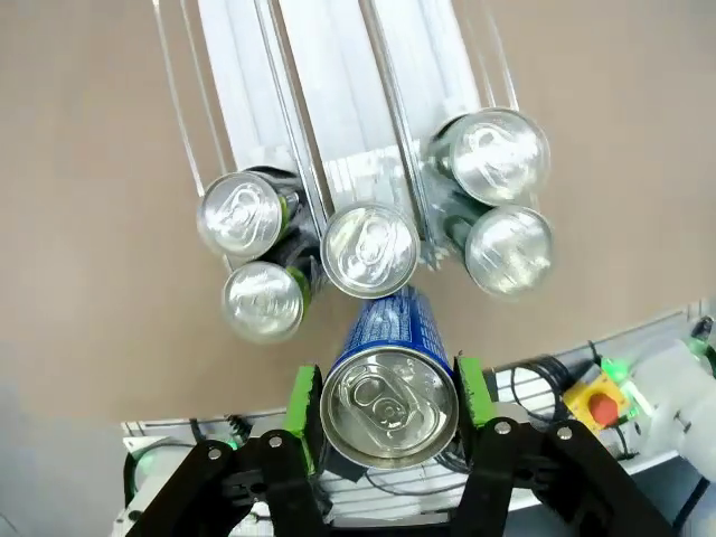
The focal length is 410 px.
- Which is at a greater distance from the camera, pixel 393,444 or pixel 16,195? Return JSON.
- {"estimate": "pixel 16,195"}
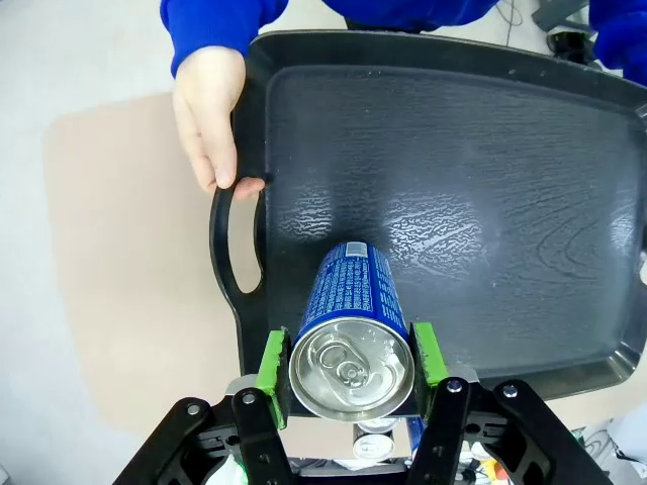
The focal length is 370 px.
- Which is at a greater distance from the camera, pixel 230,337 or pixel 616,283? Return JSON.
- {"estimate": "pixel 230,337"}
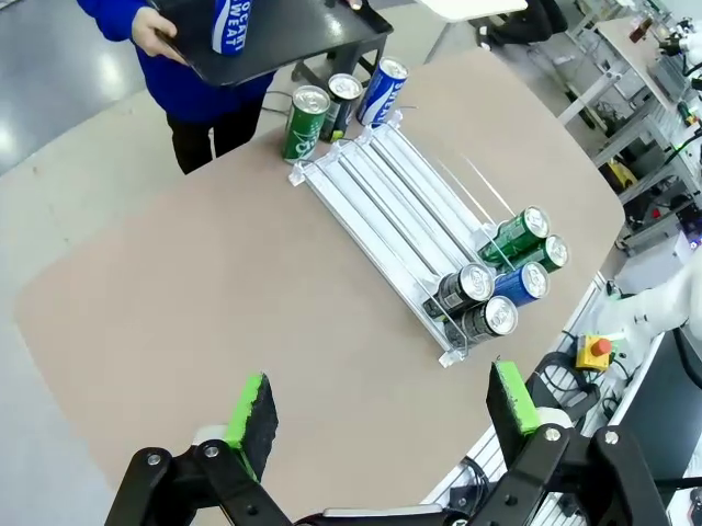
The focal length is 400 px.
- Which is at a greater distance from the camera, pixel 394,326 or pixel 373,143? Return JSON.
- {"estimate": "pixel 373,143"}
